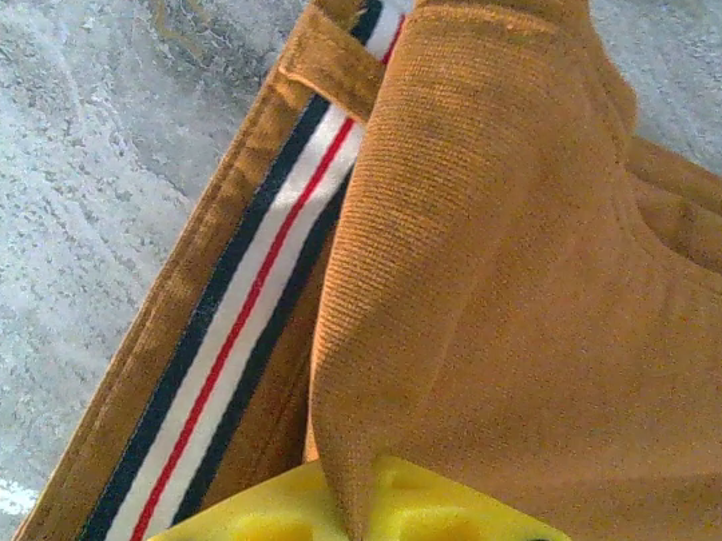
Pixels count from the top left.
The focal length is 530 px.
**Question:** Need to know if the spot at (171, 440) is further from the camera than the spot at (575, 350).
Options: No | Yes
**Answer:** No

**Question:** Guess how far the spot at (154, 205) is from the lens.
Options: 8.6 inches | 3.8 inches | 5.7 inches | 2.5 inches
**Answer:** 5.7 inches

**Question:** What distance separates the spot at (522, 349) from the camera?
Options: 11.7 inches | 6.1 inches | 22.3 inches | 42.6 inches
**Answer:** 6.1 inches

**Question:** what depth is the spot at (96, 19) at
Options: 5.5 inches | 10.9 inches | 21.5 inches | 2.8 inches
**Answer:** 5.5 inches

